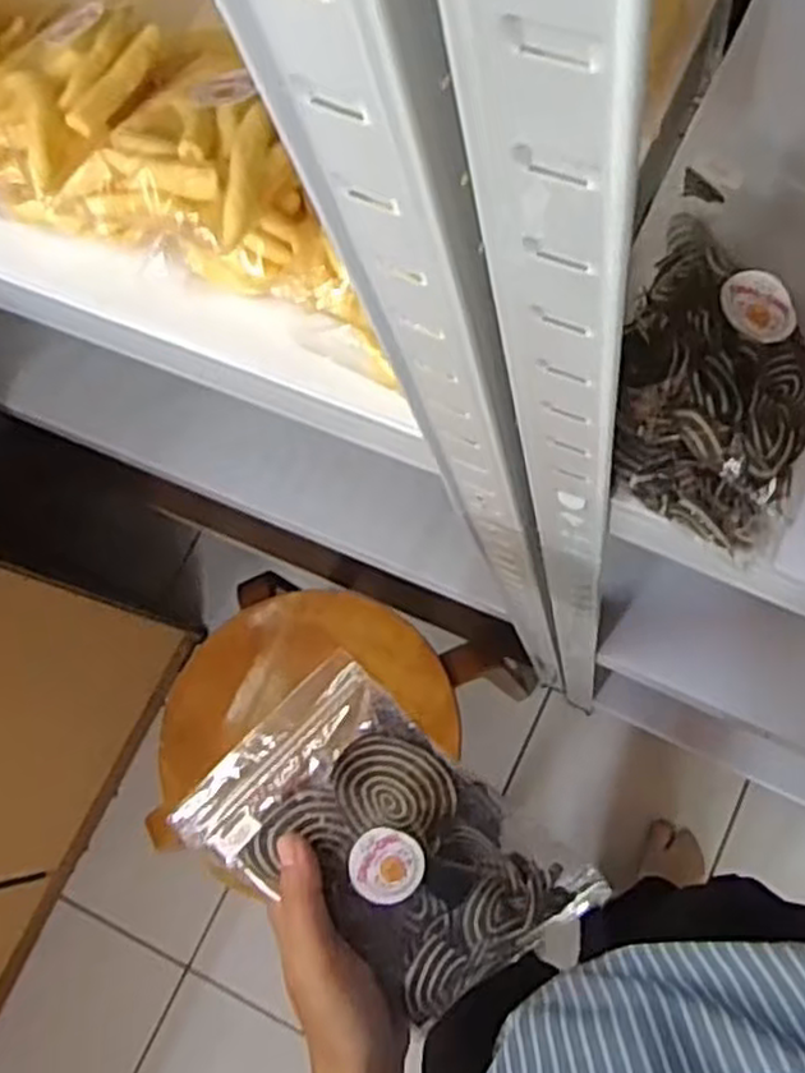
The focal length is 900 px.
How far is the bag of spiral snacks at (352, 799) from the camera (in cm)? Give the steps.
Endpoints: (266, 716), (542, 954)
Physical size ≈ 15.2 cm
Apparent size = √((542 − 266)² + (954 − 716)²) = 364 px
Depth = focal length × physical size / apparent size = 900 × 15.2 / 364 = 37.6 cm
